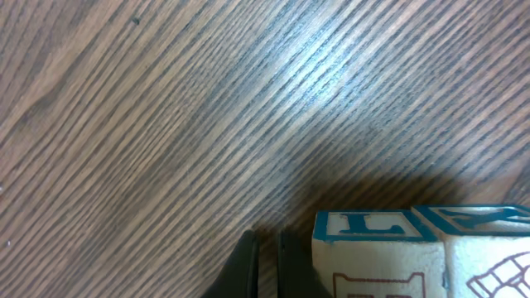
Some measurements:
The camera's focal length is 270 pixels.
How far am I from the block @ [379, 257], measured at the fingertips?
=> 4.3cm
